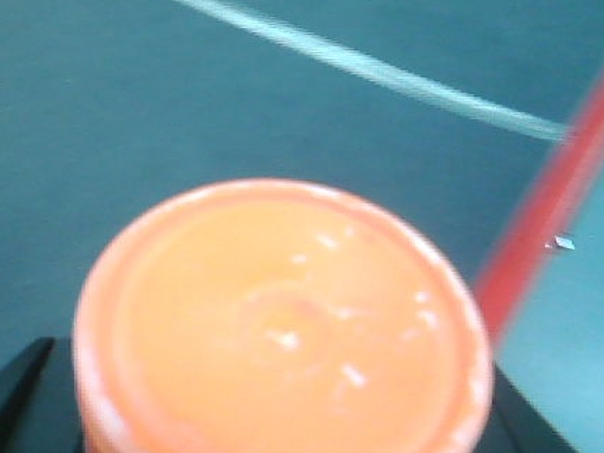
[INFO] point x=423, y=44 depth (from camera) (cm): 72.7
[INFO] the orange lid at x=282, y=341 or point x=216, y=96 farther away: point x=216, y=96
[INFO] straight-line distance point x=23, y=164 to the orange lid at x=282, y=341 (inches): 22.4
